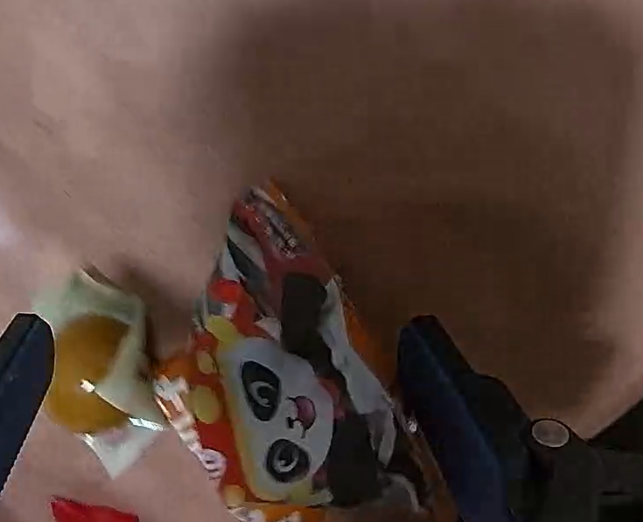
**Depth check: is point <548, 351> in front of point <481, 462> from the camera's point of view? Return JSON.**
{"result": false}

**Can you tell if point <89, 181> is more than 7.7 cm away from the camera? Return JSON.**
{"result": true}

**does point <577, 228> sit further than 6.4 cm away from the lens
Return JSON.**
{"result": true}

